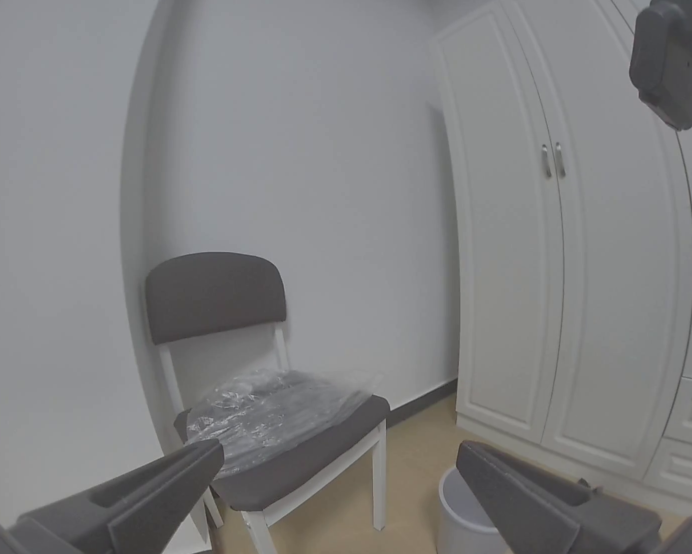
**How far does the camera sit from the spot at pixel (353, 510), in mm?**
603 mm

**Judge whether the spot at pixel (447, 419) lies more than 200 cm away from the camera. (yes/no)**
no

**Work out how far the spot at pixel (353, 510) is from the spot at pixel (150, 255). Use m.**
0.970 m

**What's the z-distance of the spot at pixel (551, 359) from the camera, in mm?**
686 mm

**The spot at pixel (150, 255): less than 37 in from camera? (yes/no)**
yes

